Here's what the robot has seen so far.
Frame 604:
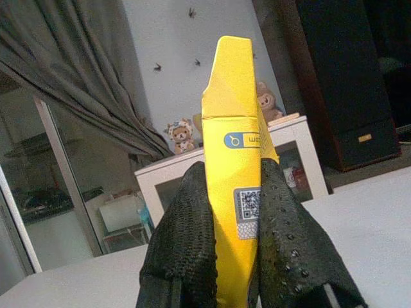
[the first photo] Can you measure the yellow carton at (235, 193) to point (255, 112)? roughly 2.8 cm
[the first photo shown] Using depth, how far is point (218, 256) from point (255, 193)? roughly 1.9 cm
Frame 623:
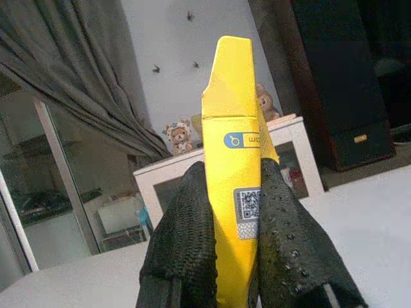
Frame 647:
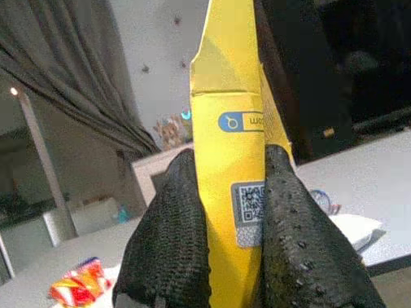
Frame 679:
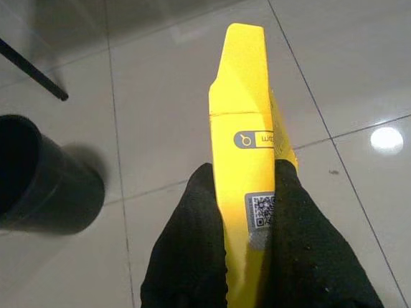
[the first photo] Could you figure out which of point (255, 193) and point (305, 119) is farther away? point (305, 119)
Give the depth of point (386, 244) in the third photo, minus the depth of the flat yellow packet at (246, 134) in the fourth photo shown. 39.5 cm
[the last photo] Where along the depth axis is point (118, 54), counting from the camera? roughly 105.3 cm
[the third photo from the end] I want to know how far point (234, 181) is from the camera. roughly 7.6 cm
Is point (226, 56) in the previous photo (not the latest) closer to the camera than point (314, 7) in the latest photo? yes
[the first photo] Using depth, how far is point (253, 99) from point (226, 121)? roughly 1.2 cm
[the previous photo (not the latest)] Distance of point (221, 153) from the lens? roughly 8.2 cm
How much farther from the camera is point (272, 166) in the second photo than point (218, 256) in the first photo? 2.3 cm
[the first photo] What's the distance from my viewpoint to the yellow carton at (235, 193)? roughly 7.2 cm
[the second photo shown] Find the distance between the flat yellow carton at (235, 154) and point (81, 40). roughly 147.9 cm
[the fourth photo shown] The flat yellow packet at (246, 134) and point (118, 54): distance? roughly 107.6 cm
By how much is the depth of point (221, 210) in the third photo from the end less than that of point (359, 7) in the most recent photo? 77.9 cm
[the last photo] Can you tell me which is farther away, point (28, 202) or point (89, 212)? point (89, 212)
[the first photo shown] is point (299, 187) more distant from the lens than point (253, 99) yes
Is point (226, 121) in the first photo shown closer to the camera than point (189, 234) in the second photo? no
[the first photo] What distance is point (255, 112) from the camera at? roughly 8.5 cm
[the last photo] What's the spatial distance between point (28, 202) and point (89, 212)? roughly 21.2 cm
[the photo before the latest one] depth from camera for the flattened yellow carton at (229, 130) roughly 8.4 cm
